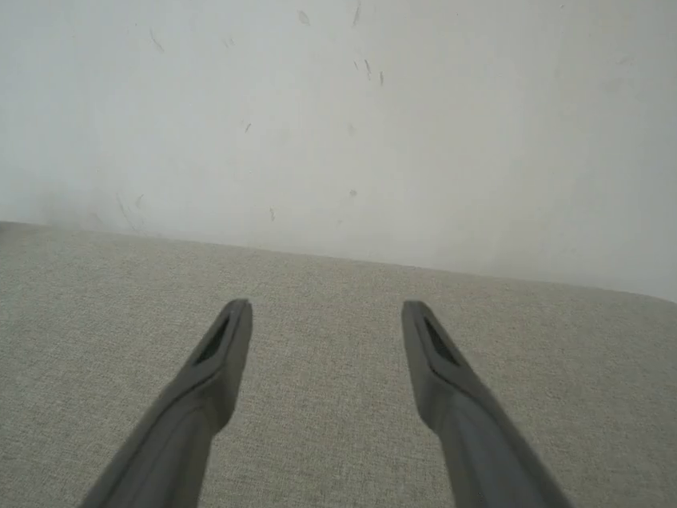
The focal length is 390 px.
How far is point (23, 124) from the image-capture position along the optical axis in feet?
1.966

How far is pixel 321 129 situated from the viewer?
1.713ft

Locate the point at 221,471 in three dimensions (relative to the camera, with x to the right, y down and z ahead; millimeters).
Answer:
(-69, 127, 226)

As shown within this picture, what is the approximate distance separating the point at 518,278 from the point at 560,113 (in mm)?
225

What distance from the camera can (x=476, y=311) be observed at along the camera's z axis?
15.22 inches

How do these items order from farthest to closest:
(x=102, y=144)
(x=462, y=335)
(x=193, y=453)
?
(x=102, y=144) → (x=462, y=335) → (x=193, y=453)

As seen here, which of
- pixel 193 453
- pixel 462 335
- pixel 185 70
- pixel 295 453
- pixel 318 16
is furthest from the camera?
pixel 185 70

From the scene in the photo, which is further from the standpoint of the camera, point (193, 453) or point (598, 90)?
point (598, 90)

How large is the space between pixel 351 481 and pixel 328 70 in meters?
0.441

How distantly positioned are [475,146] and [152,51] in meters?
0.436

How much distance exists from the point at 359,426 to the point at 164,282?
0.250 meters

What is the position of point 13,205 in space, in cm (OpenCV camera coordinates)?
(-58.2, -8.8, 68.1)

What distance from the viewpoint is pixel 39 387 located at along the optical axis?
267mm

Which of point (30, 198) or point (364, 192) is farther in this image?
point (30, 198)

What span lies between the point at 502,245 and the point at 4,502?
56.0 centimetres

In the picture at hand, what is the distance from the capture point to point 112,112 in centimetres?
56.5

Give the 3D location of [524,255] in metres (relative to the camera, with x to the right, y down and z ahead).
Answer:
(0.257, 0.003, 0.555)

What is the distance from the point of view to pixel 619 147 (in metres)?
0.469

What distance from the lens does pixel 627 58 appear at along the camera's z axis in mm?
425

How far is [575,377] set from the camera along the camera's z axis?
31.4 centimetres

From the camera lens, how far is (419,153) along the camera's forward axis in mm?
514

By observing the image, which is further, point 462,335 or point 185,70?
point 185,70

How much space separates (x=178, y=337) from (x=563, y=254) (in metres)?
0.495
